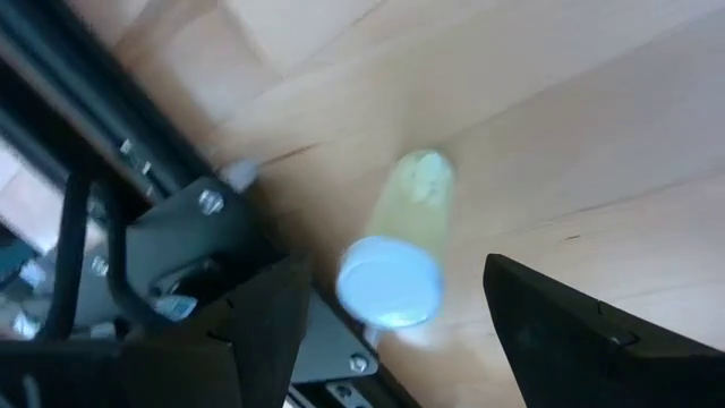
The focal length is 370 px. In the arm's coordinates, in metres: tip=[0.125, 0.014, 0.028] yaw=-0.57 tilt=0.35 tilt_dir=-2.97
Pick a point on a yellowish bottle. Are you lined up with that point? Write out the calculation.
Yellowish bottle: at (403, 255)
Going straight down, the gripper lands at: (399, 271)
Offset right in the picture ≈ 0.002 m
Offset up in the picture ≈ 0.017 m
Picture right, in the arm's axes = (cos(yaw), sin(yaw)) = (cos(-0.57), sin(-0.57)) = (0.842, -0.540)
Picture up, in the arm's axes = (-sin(yaw), cos(yaw)) = (0.540, 0.842)
Move = offset right × picture right + offset up × picture up = 0.002 × (0.842, -0.540) + 0.017 × (0.540, 0.842) = (0.011, 0.013) m
New position = tip + move = (0.125, 0.014) + (0.011, 0.013) = (0.136, 0.027) m
Length of the move = √(0.011² + 0.013²) = 0.017 m
Lined up (within 0.02 m)? 0.017 < 0.02, so yes
